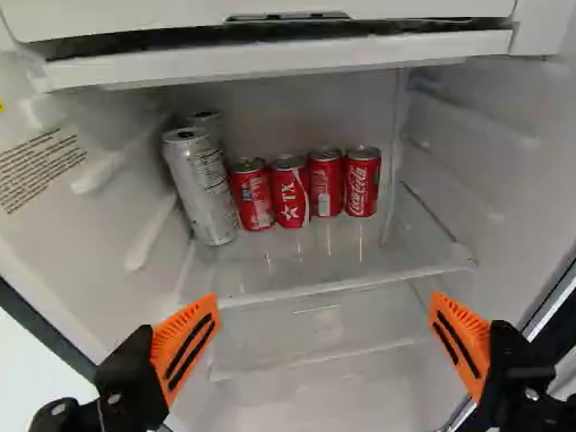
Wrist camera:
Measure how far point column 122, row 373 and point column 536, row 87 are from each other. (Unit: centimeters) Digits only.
36.1

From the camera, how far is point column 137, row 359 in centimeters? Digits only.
11.5

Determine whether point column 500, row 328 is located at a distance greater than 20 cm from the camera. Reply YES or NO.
NO

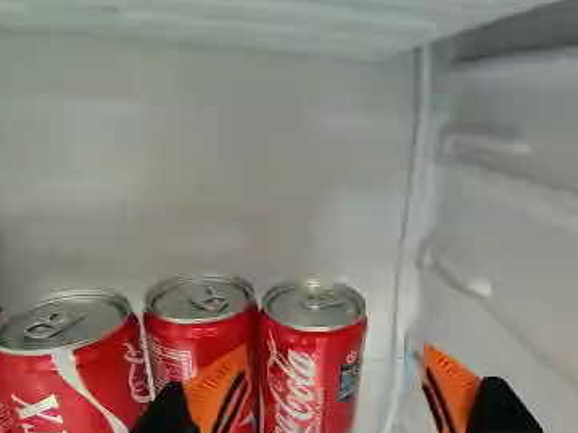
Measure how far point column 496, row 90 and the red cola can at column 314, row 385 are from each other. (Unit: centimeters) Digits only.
19.7

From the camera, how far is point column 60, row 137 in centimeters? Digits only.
26.2

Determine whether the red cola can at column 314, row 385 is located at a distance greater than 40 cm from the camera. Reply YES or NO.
NO

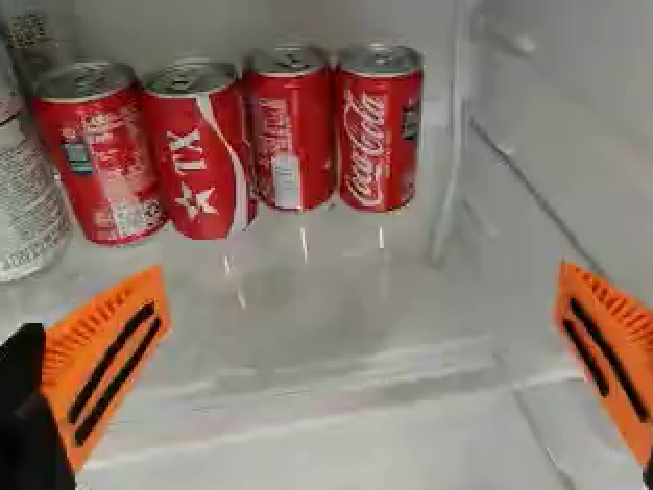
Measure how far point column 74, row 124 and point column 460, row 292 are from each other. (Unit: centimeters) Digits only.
37.9

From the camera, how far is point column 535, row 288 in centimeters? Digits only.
37.4

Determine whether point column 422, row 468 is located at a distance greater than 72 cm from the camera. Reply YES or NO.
NO

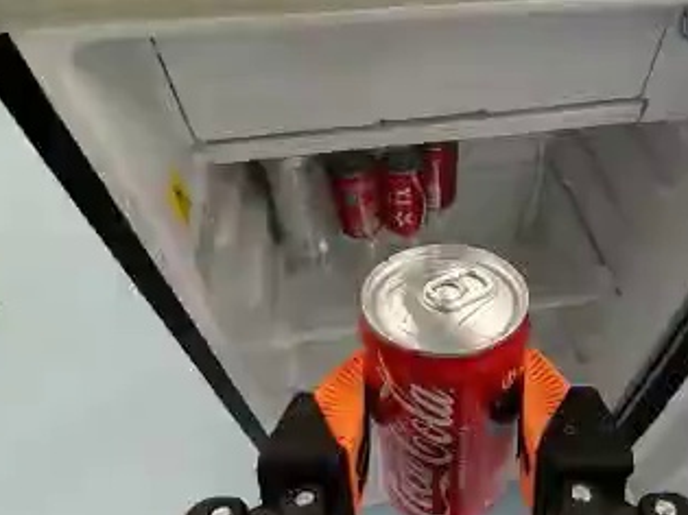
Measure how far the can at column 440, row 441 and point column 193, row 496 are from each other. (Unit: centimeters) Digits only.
83.8

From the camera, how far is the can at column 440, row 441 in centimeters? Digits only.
13.8

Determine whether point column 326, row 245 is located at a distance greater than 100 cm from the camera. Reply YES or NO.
NO

